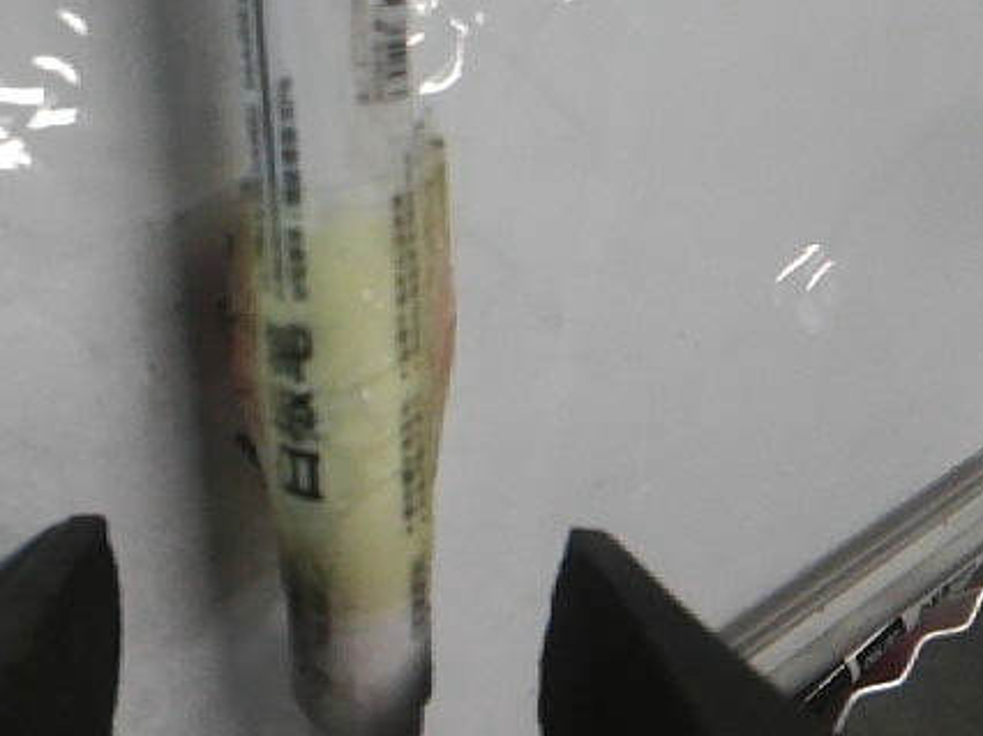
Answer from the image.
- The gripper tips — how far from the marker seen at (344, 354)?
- 3.1 centimeters.
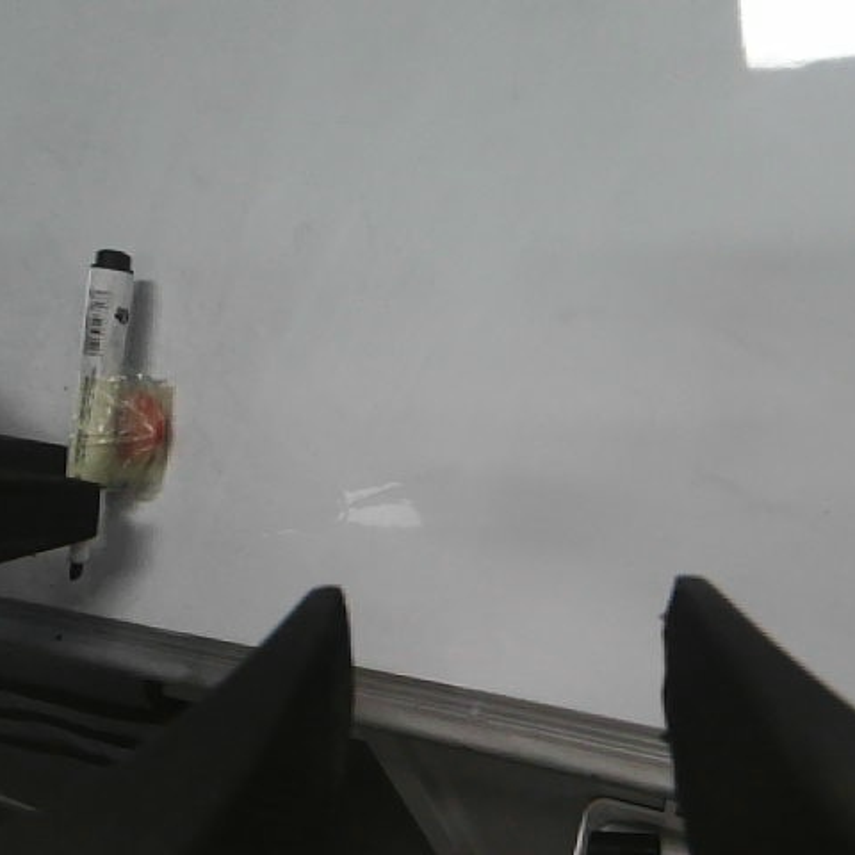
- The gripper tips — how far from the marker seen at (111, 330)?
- 30.8 centimeters.
